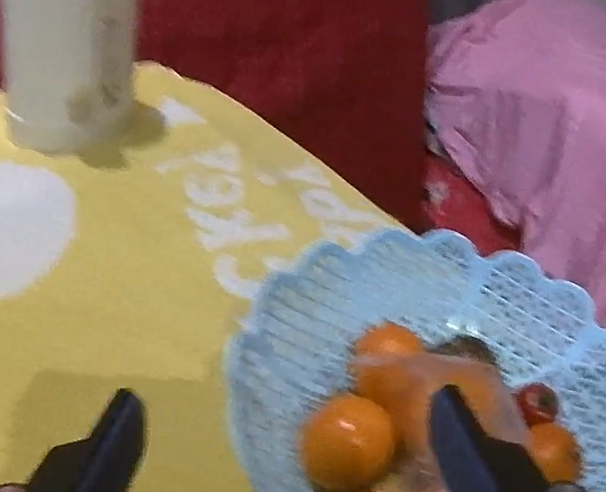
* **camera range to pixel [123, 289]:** 28.1 centimeters
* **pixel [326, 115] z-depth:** 110.4 centimeters
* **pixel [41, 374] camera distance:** 22.3 centimeters
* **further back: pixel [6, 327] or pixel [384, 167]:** Pixel [384, 167]
